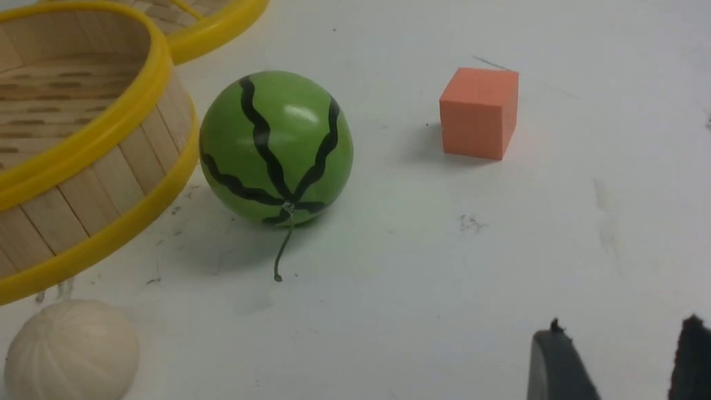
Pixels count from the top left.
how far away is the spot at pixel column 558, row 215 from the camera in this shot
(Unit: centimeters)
30.5 cm
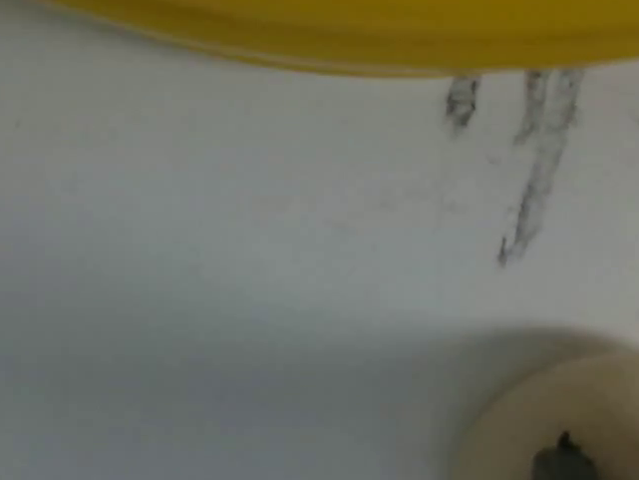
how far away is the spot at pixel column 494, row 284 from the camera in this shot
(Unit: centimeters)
14.5 cm
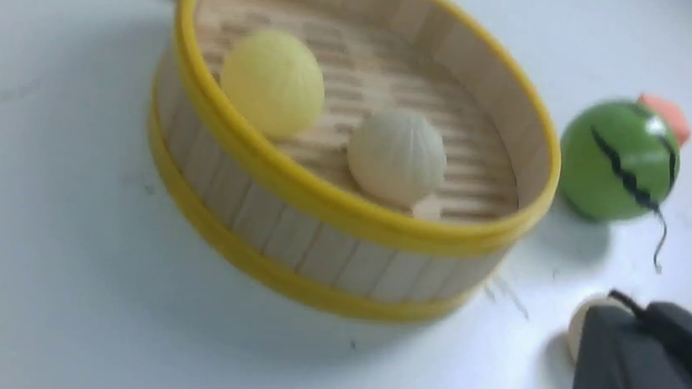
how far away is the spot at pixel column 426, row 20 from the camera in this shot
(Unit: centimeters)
48.4 cm
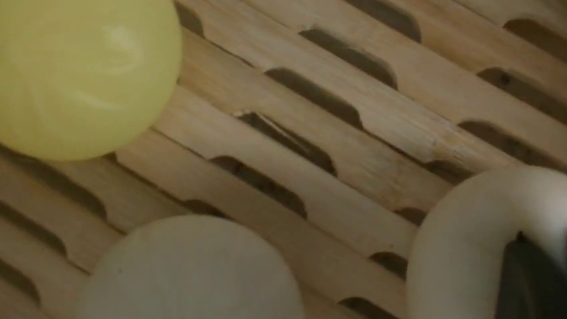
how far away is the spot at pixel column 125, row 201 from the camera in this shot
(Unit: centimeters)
16.5 cm
